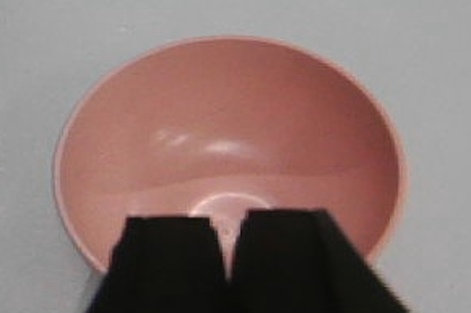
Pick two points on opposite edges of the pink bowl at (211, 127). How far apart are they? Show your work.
True size ≈ 15.0 cm
Edges: (56, 158), (398, 143)
Size in pixels = sqrt((398 - 56)^2 + (158 - 143)^2) = 342 px
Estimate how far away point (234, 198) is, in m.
0.373
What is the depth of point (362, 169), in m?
0.360
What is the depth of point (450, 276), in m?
0.346
